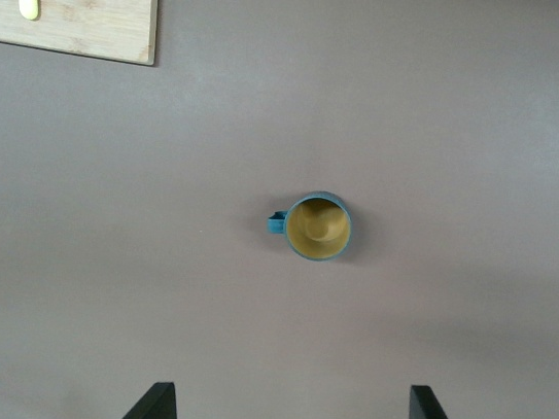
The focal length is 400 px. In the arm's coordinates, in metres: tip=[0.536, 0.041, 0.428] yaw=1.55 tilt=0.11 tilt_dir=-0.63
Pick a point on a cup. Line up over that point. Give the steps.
Cup: pixel (317, 228)
Where the gripper would land: (331, 229)
Offset right in the picture ≈ -0.020 m
Offset up in the picture ≈ 0.002 m
Picture right, in the arm's axes = (cos(yaw), sin(yaw)) = (cos(1.55), sin(1.55)) = (0.021, 1.000)
Picture up, in the arm's axes = (-sin(yaw), cos(yaw)) = (-1.000, 0.021)
Move = offset right × picture right + offset up × picture up = -0.020 × (0.021, 1.000) + 0.002 × (-1.000, 0.021) = (-0.002, -0.020) m
New position = tip + move = (0.536, 0.041) + (-0.002, -0.020) = (0.534, 0.021) m
Length of the move = √((-0.002)² + (-0.020)²) = 0.02010 m
Lined up to begin with (within 0.02 m)? 0.02010 ≥ 0.02, so no
